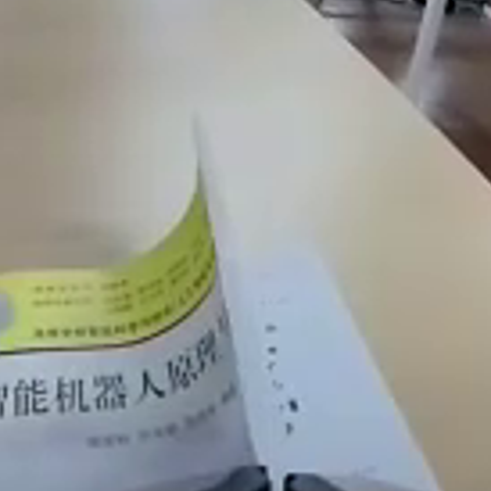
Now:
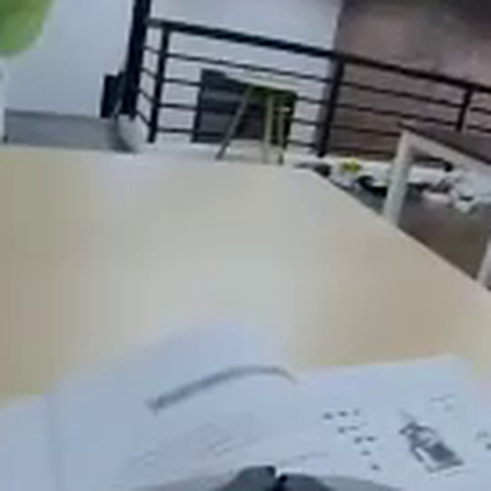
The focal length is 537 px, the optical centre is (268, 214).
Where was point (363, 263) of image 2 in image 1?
[269, 98]
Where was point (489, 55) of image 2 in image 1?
out of view
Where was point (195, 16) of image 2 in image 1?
out of view
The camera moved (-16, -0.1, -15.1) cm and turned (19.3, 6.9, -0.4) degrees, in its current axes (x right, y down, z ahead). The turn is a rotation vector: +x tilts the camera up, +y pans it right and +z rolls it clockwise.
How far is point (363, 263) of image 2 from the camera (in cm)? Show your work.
Same point in image 1: (269, 98)
Lens distortion: small
With the camera's turn undone = (269, 98) rotated by (-19.3, -6.9, 0.4) degrees = (204, 281)
Shift in x = 204 - 363 = -159 px
Pixels from centre = 204 - 268 = -64 px
Depth = (focal length · move right - pixels from centre · move ahead) / shift = (537 · (-16) - (-64) · (-15.1)) / (-159) = (-8592 - 966.4) / (-159) = -9558.4 / (-159) = 60.1 cm
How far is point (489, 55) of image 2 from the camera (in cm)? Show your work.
Same point in image 1: out of view, so can't triangulate
Depth by eye ≈ 577.1 cm
